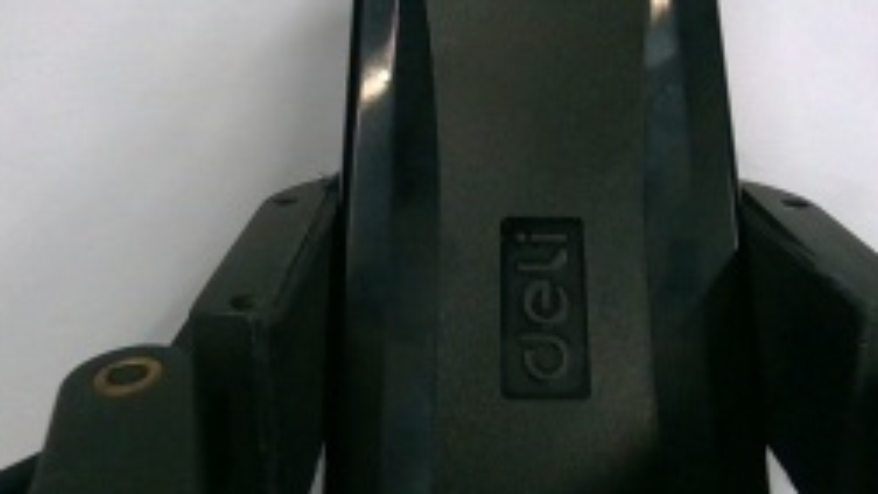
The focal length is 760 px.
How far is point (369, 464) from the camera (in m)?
0.074
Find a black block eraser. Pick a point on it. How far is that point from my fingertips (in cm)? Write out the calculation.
Where the fingertips would meet: at (530, 240), depth ~ 11.4 cm
Black block eraser: at (536, 229), depth ~ 8.2 cm
Forward = object depth - fingertip depth = 8.2 - 11.4 = -3.2 cm
Right of the fingertips ~ -0.2 cm
Down from the fingertips ~ -0.3 cm
Straight-line distance = sqrt(forward**2 + right**2 + down**2) = sqrt((-3.2)**2 + (-0.2)**2 + (-0.3)**2) = 3.2 cm
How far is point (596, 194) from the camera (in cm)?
8.3
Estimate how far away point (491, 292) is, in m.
0.079
